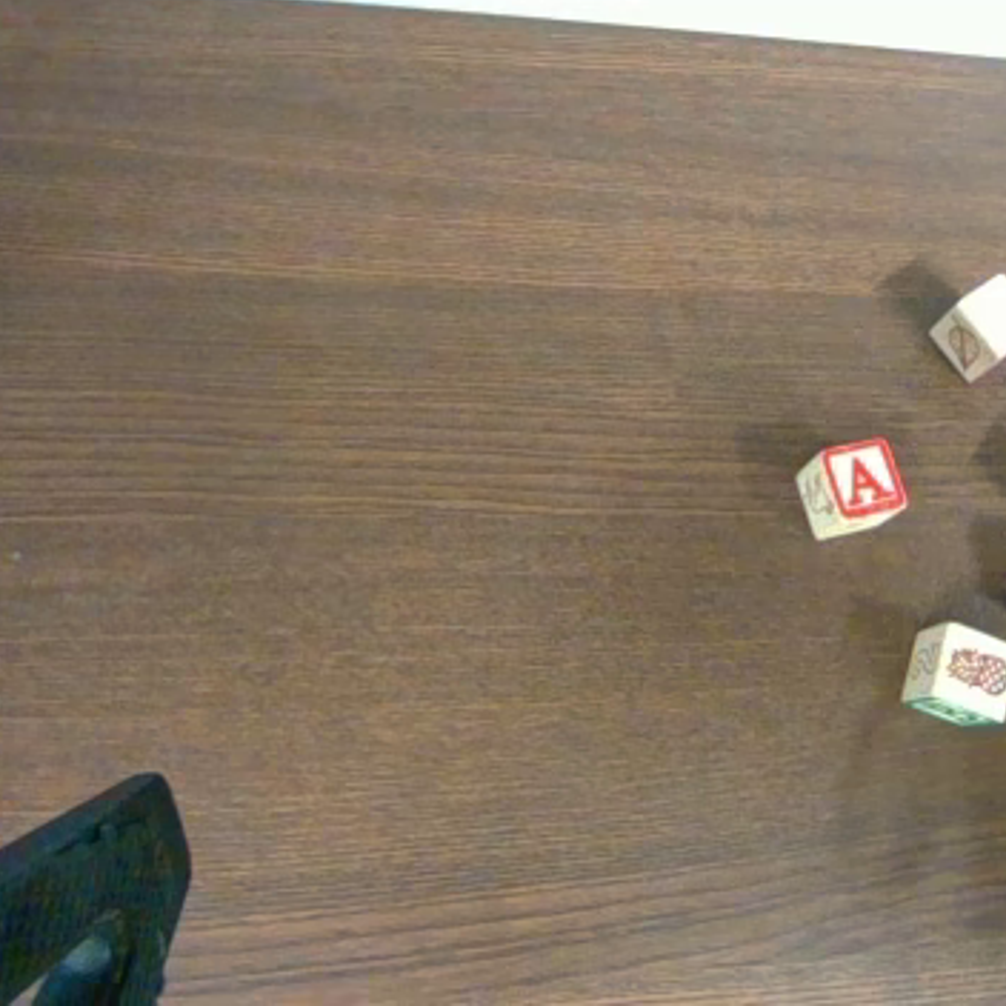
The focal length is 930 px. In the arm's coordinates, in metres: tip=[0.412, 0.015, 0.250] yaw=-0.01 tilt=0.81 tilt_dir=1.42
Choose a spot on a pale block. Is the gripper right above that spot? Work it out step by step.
Pale block: pixel (964, 664)
Spot straight below the gripper: (531, 822)
Gap right in the image ~ 0.160 m
Gap up in the image ~ 0.060 m
Image right, in the arm's axes = (cos(yaw), sin(yaw)) = (cos(-0.01), sin(-0.01)) = (1.000, -0.010)
Image up, in the arm's axes = (-sin(yaw), cos(yaw)) = (0.010, 1.000)
Move = gap right * image right + gap up * image up = 0.160 * (1.000, -0.010) + 0.060 * (0.010, 1.000) = (0.161, 0.058) m
Goal = tip + move = (0.412, 0.015) + (0.161, 0.058) = (0.573, 0.073) m
Length of the move = sqrt(0.161**2 + 0.058**2) = 0.171 m
Lined up (within 0.02 m)? 0.171 >= 0.02, so no
